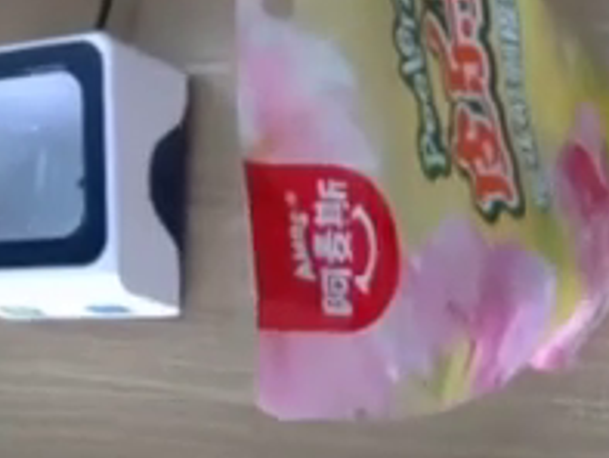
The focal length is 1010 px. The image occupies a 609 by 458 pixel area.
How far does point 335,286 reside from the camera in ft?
0.67

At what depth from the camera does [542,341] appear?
0.953 feet

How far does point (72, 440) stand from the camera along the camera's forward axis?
17.57 inches

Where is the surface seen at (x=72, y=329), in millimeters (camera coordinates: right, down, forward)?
(-103, 44, 453)

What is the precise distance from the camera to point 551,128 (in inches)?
11.58

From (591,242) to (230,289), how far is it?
16.8 cm

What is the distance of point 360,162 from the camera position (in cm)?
21.1

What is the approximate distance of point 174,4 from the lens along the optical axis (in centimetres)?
45.5

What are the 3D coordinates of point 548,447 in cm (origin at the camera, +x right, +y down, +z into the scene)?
(8.6, 7.6, 37.3)

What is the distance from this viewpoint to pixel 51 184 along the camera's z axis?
0.40 m

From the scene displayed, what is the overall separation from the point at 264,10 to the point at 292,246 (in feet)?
0.16

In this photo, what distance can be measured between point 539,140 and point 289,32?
0.10 metres

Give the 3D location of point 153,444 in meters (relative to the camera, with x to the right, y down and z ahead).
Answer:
(-0.064, 0.088, 0.431)

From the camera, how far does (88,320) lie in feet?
1.48

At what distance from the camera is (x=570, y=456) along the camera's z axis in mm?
370
